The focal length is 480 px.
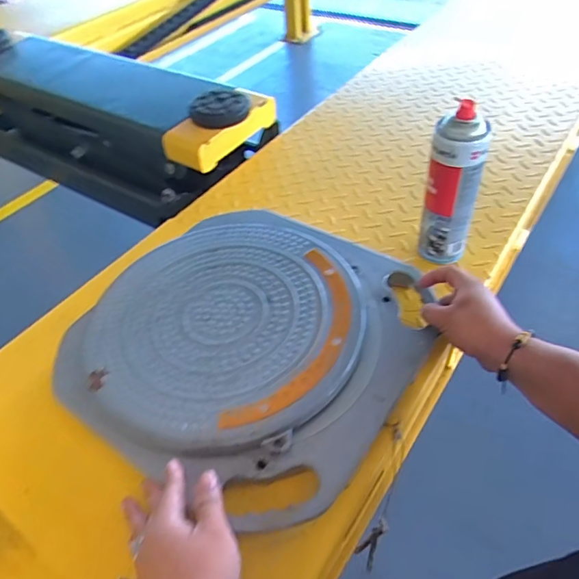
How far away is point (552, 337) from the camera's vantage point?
78.18 inches

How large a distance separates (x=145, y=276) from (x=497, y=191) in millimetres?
563

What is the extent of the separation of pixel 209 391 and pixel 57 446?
18.1 cm

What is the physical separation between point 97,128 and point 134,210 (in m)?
0.178

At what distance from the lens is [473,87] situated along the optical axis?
100.2cm

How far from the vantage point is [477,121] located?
54.6 centimetres

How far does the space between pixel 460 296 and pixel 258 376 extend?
0.793ft

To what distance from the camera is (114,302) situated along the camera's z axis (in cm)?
60.1

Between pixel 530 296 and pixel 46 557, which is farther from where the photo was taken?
pixel 530 296

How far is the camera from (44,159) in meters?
1.166

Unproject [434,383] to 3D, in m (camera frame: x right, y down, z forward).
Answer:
(0.185, 0.120, 0.610)

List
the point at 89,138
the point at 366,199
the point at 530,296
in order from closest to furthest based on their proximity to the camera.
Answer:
the point at 366,199
the point at 89,138
the point at 530,296

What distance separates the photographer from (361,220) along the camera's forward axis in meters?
0.754

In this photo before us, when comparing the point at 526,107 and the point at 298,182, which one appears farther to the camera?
the point at 526,107

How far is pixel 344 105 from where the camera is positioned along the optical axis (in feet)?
3.258

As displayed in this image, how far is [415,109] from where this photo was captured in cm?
95.9

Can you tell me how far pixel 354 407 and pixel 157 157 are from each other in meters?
0.682

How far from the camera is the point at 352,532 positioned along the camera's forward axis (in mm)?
492

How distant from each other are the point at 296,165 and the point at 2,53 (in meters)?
0.881

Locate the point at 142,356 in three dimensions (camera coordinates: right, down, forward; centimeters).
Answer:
(-16.7, 7.7, 54.3)

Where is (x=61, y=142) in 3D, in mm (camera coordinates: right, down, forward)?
(-531, -343, 1112)

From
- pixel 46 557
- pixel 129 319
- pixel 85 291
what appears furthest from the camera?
pixel 85 291

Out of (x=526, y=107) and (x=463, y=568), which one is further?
(x=463, y=568)
